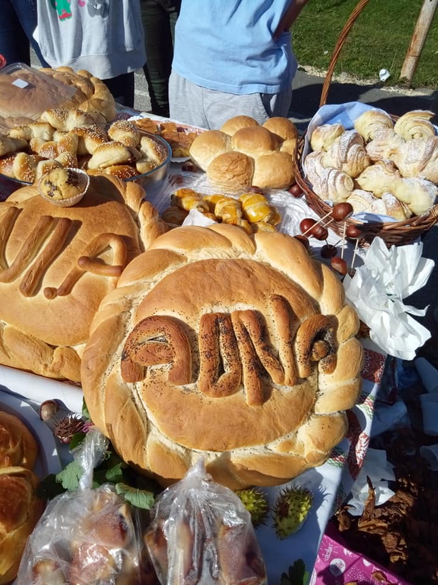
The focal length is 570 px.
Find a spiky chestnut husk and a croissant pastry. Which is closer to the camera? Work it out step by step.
Spiky chestnut husk: pixel (291, 510), depth ≈ 61.5 cm
Croissant pastry: pixel (378, 205), depth ≈ 89.1 cm
Compare the depths: 61.5 < 89.1
Answer: spiky chestnut husk
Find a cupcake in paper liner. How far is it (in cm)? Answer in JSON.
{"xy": [64, 186], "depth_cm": 69.9}
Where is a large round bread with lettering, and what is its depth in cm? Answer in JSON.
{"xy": [222, 358], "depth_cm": 60.4}
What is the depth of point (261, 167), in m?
0.95
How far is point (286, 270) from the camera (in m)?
0.67
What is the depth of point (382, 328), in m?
0.70
